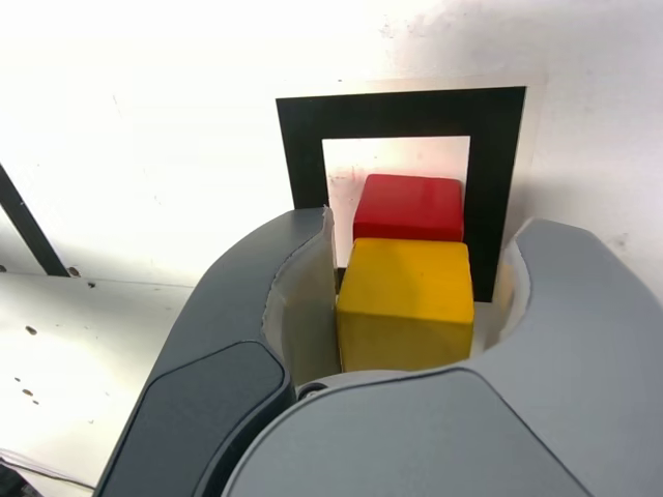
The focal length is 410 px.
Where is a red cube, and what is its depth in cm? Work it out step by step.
Position in the image: (409, 207)
Edge pixels: (358, 206), (462, 208)
Span in the image = sqrt((462 - 358)**2 + (208 - 206)**2) = 104 px
Physical span ~ 4.0 cm
Depth = focal length * physical span / span in the image = 410 * 4.0 / 104 = 15.8 cm
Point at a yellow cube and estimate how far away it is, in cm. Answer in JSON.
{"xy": [407, 302], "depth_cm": 12.0}
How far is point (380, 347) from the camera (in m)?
0.125
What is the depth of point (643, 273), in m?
0.179
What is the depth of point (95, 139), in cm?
20.2
